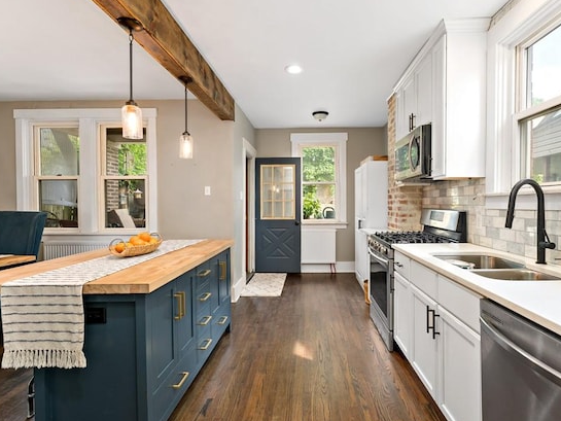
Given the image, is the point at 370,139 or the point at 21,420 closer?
the point at 21,420

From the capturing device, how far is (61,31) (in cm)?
251

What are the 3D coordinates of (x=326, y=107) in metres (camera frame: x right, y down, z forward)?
(0.65, -1.44, 4.35)

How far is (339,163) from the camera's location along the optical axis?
5.59 m

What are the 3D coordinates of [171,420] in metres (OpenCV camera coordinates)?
(-0.61, 1.19, 1.84)

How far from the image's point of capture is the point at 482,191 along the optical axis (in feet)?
7.46

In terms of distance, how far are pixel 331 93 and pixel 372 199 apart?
1538 mm

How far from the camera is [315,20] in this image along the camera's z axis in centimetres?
223

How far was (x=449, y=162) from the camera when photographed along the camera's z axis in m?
2.26

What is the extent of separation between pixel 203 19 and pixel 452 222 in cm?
250

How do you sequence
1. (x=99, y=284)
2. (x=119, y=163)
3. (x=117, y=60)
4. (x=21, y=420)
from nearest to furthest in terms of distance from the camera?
(x=99, y=284) < (x=21, y=420) < (x=117, y=60) < (x=119, y=163)

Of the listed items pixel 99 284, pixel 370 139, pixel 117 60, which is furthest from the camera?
pixel 370 139

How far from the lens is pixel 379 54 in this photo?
2.72 meters

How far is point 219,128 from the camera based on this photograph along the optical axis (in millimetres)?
4024

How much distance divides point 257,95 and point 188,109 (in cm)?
90

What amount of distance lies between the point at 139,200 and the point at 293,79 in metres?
2.56

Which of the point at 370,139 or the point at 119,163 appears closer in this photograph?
the point at 119,163

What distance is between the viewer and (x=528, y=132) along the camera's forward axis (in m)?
1.94

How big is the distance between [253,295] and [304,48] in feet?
9.92

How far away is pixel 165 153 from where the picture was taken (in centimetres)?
412

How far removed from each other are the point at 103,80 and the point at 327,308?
352 cm

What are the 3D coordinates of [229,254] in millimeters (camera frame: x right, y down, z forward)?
(-500, 437, 3155)

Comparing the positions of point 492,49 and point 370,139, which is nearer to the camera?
point 492,49
